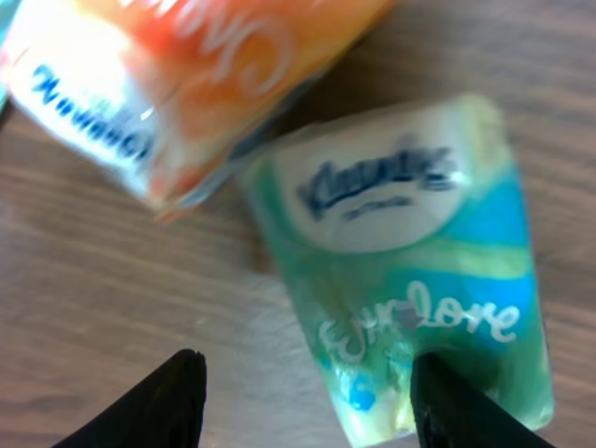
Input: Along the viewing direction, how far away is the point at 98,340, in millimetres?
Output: Roughly 140 millimetres.
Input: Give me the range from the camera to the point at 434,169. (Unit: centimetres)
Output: Its depth is about 7.8 centimetres.
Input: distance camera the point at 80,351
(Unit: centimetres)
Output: 14.4 centimetres from the camera.
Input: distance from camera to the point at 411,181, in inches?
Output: Approximately 3.1 inches.
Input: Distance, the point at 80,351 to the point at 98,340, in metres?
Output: Straight line: 0.010 metres.
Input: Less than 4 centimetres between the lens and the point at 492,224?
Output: no
